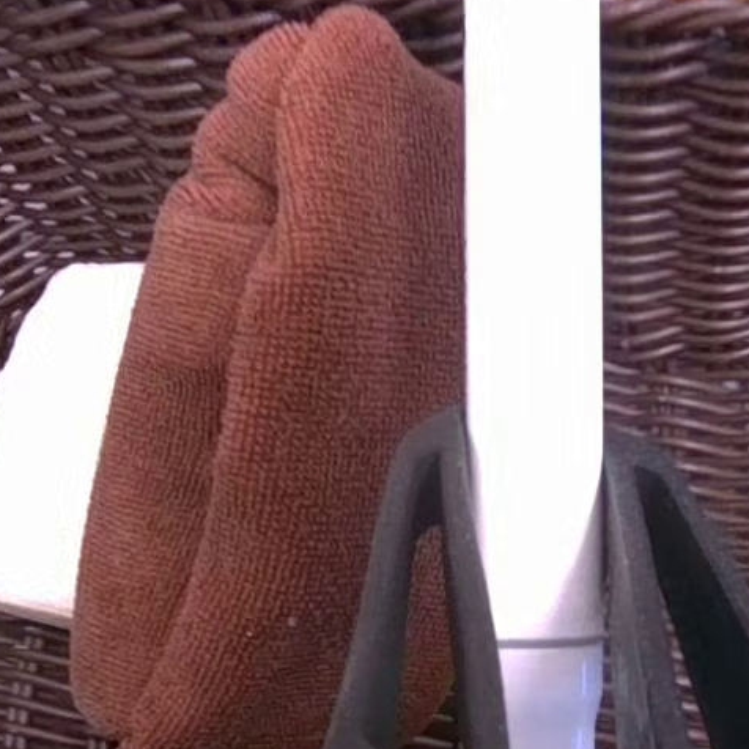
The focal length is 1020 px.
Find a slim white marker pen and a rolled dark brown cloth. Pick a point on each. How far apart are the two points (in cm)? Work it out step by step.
Slim white marker pen: at (529, 230), depth ≈ 12.6 cm
Rolled dark brown cloth: at (271, 417), depth ≈ 15.6 cm
Offset across the image ≈ 4.3 cm
Depth offset = 15.6 - 12.6 = 3.0 cm
Total distance = sqrt(offset across the image^2 + depth offset^2) = sqrt(4.3^2 + 3.0^2) = 5.2 cm
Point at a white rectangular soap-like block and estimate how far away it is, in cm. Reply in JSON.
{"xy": [41, 450], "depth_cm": 22.7}
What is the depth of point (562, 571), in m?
0.127
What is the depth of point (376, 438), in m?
0.165
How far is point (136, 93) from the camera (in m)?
0.220
